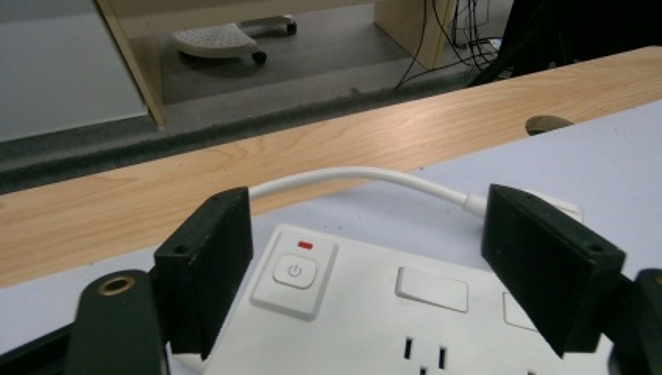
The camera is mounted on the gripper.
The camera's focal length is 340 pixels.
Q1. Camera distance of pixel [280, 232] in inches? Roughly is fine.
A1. approximately 6 inches

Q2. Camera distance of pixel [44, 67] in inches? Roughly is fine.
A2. approximately 40 inches

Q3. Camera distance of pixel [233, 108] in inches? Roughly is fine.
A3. approximately 55 inches

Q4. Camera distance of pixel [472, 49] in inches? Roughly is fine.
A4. approximately 65 inches

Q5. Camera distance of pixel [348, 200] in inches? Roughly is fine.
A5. approximately 8 inches

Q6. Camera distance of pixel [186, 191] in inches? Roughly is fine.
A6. approximately 10 inches

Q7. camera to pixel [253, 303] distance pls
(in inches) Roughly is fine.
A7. approximately 6 inches

